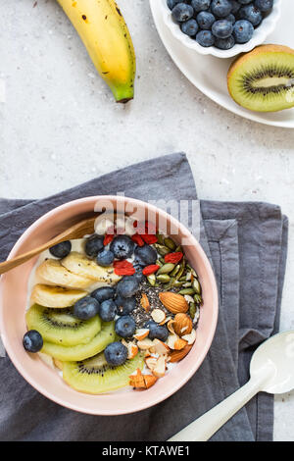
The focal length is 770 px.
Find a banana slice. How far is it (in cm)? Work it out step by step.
Location: (89, 268)
Endpoints: (62, 259), (119, 280)
Size in the image = sqrt((119 - 62)**2 + (280 - 259)**2) = 61 px
Actual size ~ 4.1 cm
Depth = focal length * actual size / size in the image = 770 * 4.1 / 61 = 51.8 cm
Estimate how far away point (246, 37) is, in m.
0.525
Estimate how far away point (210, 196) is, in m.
0.566
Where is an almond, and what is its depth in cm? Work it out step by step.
Location: (173, 302)
Endpoints: (159, 293), (187, 309)
Size in the image = sqrt((187 - 159)**2 + (309 - 293)**2) = 32 px
Actual size ~ 2.2 cm
Depth = focal length * actual size / size in the image = 770 * 2.2 / 32 = 52.9 cm
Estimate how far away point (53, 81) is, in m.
0.560
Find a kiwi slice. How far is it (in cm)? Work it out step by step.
Location: (100, 374)
Endpoints: (64, 378), (142, 368)
Size in the image = sqrt((142 - 64)**2 + (378 - 368)**2) = 79 px
Actual size ~ 5.3 cm
Depth = focal length * actual size / size in the image = 770 * 5.3 / 79 = 51.7 cm
